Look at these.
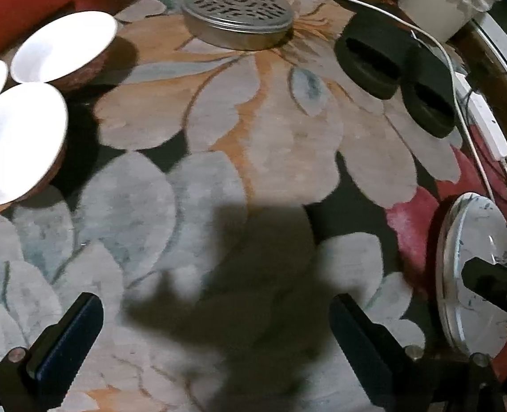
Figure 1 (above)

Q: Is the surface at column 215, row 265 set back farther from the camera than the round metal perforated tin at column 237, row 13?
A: no
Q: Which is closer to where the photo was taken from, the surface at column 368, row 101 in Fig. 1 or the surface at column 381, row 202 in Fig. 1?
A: the surface at column 381, row 202 in Fig. 1
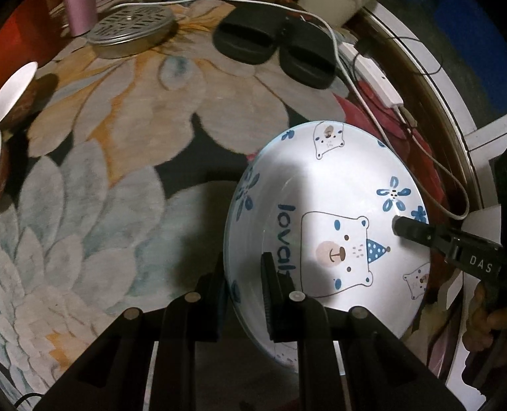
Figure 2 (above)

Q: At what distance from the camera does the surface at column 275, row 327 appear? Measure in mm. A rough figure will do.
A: about 65 mm
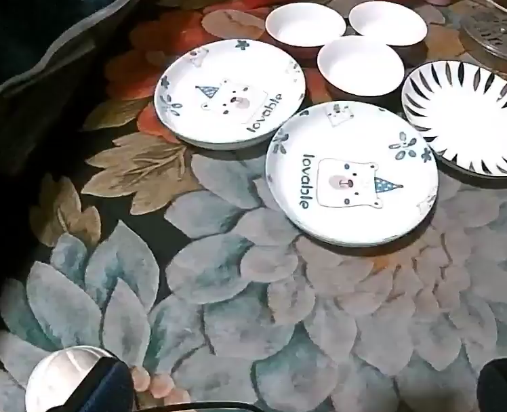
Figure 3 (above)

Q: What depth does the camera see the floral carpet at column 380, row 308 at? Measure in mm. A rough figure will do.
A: about 382 mm
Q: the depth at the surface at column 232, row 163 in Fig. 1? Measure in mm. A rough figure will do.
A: about 225 mm
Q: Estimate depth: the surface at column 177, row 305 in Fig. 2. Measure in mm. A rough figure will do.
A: about 69 mm
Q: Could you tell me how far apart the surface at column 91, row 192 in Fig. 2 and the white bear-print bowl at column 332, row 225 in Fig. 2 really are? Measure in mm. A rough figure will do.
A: about 213 mm
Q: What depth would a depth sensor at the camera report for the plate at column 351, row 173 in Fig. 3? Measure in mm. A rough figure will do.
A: about 454 mm
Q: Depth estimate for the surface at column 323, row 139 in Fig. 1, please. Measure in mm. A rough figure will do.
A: about 256 mm
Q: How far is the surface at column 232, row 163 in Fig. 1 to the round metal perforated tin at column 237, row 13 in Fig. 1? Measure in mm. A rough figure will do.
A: about 180 mm
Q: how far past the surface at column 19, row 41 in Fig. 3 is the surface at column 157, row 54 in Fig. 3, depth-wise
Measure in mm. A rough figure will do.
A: about 215 mm
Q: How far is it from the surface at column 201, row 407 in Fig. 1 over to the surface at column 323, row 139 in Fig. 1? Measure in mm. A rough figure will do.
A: about 255 mm
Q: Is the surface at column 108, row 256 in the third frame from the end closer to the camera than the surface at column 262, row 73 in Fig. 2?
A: yes
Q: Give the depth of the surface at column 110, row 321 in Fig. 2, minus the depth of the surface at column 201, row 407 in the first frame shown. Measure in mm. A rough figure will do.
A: -32 mm
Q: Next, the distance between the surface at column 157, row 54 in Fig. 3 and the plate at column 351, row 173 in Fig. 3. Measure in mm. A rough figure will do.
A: about 349 mm
